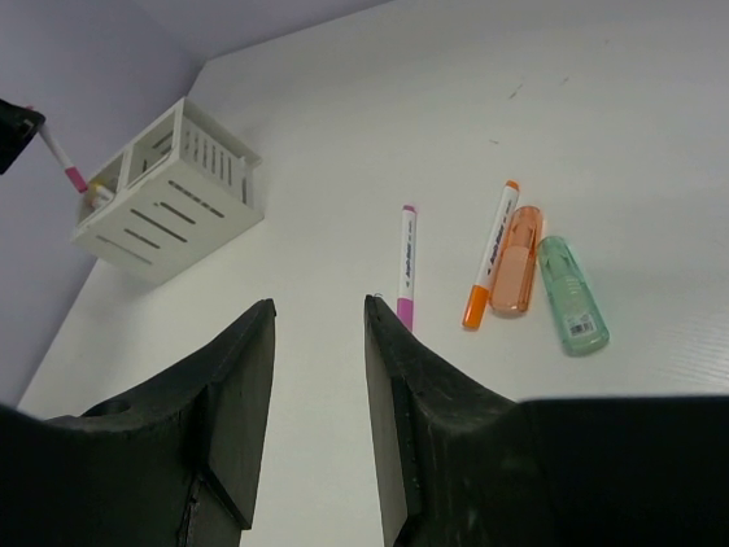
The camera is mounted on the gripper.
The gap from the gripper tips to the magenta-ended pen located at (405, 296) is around 277 mm.
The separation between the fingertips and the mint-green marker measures 225 mm.
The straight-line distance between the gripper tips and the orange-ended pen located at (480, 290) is 249 mm.
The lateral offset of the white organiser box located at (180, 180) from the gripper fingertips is 158 mm to the left.
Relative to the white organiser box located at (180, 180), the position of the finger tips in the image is lower.
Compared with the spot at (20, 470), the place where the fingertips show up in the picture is higher.
